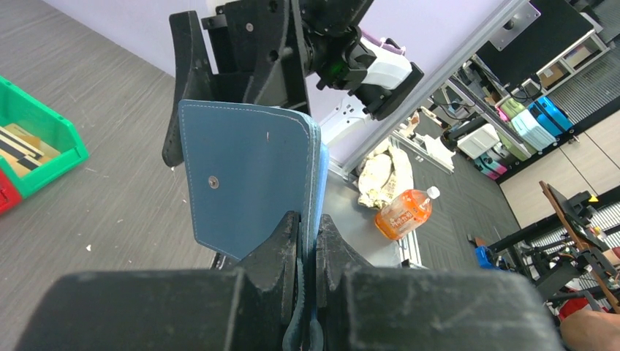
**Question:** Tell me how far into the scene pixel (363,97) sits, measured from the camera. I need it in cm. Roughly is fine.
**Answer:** 59

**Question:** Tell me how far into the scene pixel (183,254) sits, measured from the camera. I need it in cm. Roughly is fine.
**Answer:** 57

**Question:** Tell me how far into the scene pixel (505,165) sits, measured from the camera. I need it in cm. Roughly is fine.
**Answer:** 466

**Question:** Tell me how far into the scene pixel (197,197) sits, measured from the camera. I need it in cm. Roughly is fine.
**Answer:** 19

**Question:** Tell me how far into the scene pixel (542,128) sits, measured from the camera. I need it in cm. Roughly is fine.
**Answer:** 417

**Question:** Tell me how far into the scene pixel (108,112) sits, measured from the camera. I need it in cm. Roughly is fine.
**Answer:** 66

